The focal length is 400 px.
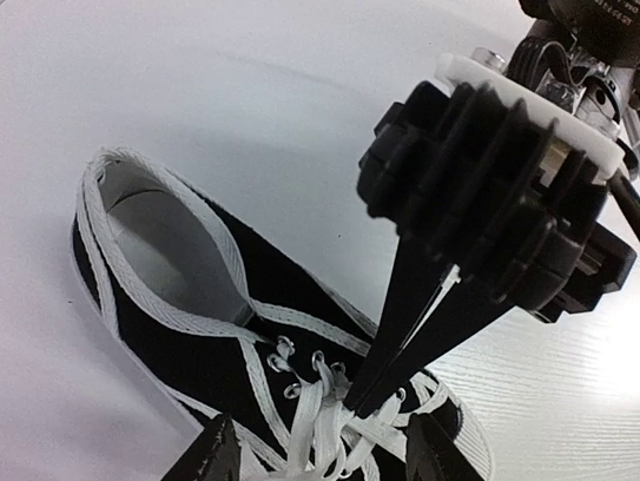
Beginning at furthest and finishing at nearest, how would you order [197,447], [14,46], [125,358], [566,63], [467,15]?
[467,15] > [14,46] > [125,358] > [566,63] > [197,447]

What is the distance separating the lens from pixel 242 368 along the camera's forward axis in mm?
143

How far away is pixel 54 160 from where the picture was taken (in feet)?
0.70

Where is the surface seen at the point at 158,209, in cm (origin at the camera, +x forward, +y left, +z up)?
(21.3, 9.1, 1.7)

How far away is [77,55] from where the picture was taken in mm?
246

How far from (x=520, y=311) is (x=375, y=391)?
167mm

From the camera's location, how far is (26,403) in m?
0.16

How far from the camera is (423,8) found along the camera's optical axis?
1.221 feet

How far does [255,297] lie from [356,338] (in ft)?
0.14

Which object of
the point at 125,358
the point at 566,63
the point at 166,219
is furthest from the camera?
the point at 166,219

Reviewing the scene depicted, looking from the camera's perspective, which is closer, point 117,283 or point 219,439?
point 219,439

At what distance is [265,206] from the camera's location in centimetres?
23.8

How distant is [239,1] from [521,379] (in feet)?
1.22

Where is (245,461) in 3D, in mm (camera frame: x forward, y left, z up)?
(136, 28, -85)

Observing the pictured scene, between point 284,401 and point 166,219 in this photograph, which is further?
point 166,219

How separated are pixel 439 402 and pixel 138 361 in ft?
0.44

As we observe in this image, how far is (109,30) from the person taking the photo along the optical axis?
0.26m

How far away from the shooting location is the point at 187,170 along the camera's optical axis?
23.4 centimetres

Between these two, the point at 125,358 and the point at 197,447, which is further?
the point at 125,358

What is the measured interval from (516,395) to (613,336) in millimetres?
126

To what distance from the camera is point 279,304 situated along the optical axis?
0.15m

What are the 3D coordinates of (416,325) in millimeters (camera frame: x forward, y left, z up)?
(132, -33, -29)

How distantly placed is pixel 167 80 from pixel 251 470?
24.9cm
